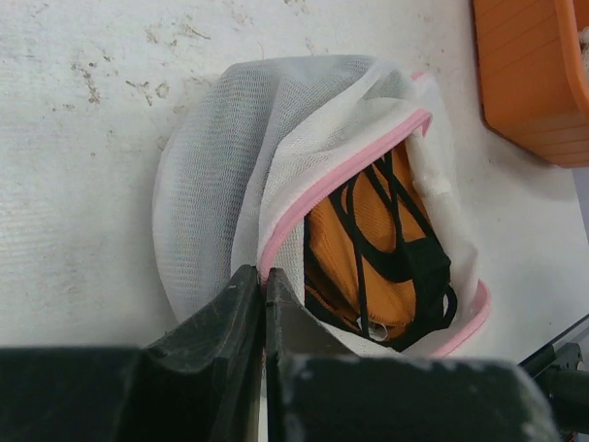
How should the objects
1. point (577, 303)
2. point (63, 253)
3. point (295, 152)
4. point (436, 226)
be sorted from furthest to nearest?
point (577, 303), point (436, 226), point (63, 253), point (295, 152)

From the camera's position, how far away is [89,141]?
20.4 centimetres

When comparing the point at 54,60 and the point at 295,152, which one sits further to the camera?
the point at 54,60

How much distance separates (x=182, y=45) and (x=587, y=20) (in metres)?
0.642

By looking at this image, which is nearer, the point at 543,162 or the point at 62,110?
the point at 62,110

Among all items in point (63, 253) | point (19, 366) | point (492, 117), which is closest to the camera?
point (19, 366)

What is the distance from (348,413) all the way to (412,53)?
434mm

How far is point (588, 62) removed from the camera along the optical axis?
20.12 inches

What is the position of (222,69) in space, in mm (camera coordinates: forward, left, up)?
(264, 45, 95)

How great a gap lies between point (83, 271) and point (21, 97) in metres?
0.085

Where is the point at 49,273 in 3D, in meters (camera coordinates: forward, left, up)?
(0.183, 0.110, -0.024)

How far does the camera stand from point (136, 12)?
233 mm

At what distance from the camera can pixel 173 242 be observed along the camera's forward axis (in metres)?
0.173

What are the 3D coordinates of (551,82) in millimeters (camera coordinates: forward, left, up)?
(404, -242, 131)

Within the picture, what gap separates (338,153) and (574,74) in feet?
1.105

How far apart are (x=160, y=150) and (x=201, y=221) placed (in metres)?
0.081

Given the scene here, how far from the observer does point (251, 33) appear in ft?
0.935

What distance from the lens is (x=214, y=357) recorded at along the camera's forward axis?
71 millimetres

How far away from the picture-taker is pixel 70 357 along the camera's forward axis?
0.033m

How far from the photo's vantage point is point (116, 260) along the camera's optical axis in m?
0.202

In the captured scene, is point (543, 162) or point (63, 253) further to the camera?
point (543, 162)

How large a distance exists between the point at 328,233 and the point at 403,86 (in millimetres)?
78

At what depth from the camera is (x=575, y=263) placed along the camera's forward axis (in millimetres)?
590
